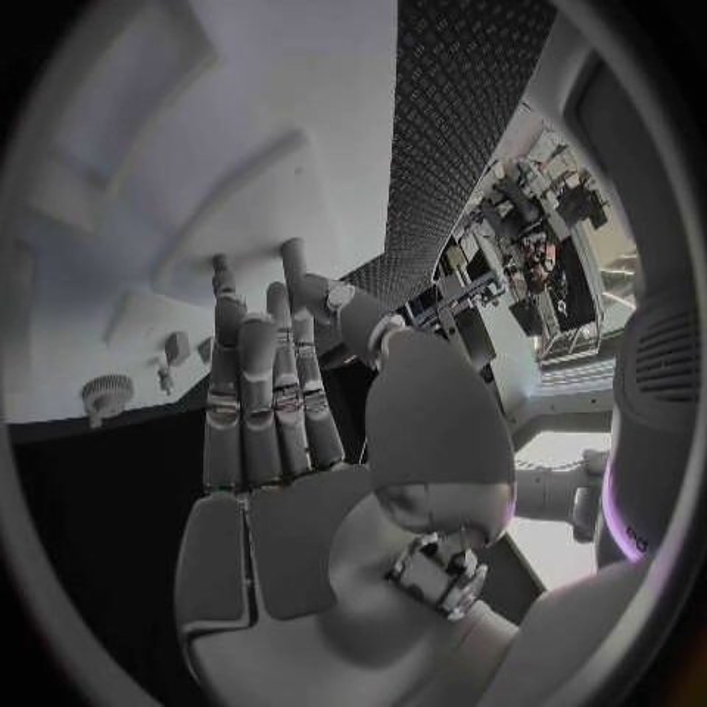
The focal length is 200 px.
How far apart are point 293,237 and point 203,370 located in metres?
0.21

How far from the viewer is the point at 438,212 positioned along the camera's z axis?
0.652 ft

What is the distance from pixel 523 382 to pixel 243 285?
402.1 centimetres

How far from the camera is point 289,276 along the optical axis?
0.400ft

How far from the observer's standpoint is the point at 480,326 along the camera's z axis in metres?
1.12

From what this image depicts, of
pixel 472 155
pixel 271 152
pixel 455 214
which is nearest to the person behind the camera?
pixel 271 152

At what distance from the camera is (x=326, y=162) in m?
0.09

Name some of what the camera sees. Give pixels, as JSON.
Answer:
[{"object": "board", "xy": [177, 120]}]

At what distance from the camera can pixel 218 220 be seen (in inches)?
3.19

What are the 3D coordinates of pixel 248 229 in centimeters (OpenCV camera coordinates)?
(-5.8, -5.8, 9.8)

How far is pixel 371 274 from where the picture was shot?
0.886ft

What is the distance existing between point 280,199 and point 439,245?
286 mm

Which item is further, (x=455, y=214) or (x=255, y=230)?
(x=455, y=214)

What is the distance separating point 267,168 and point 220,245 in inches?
1.80

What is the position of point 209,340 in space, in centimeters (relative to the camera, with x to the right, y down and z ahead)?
(-13.4, -0.9, 16.5)

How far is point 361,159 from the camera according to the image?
96 millimetres

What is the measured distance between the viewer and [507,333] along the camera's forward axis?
267.7 cm

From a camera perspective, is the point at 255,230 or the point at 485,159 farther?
the point at 485,159
